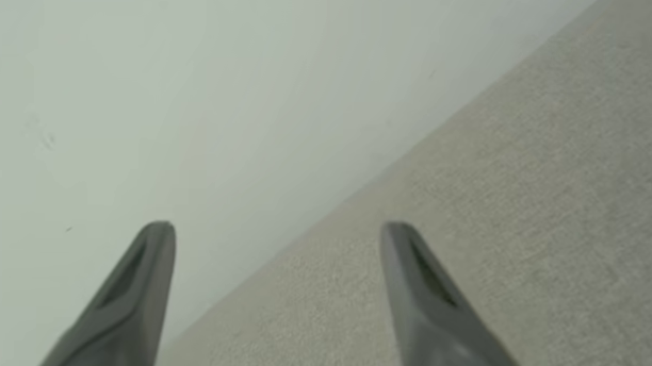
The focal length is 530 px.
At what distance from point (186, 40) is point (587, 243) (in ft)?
1.502

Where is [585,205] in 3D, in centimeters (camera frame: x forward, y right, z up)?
(26.0, 12.3, -1.1)

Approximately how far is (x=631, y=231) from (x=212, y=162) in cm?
48.7

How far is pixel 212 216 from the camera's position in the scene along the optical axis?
0.673m

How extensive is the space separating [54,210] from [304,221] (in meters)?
0.340

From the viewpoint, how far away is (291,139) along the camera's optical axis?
2.033 ft

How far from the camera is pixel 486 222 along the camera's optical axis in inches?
11.91

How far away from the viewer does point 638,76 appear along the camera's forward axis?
0.976 ft

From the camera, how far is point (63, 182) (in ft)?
2.147

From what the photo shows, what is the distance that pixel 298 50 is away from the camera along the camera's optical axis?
57.1cm

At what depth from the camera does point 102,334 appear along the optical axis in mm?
75

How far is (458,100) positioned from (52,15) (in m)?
0.458

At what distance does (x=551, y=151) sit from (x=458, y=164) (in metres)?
0.073

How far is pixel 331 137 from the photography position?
24.32 inches

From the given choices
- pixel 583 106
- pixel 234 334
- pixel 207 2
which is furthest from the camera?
pixel 207 2

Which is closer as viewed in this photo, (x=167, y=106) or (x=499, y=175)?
(x=499, y=175)

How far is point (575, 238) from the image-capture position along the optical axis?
0.822 ft

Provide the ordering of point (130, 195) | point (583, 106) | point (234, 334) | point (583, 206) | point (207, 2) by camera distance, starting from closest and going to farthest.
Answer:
point (583, 206)
point (583, 106)
point (234, 334)
point (207, 2)
point (130, 195)

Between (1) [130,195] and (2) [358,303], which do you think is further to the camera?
(1) [130,195]

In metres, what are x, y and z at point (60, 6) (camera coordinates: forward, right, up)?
(0.550, -0.290, 0.194)

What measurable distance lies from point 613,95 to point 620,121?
2.5cm

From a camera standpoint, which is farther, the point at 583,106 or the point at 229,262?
the point at 229,262

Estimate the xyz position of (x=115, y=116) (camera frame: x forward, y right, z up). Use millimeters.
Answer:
(609, -253, 81)
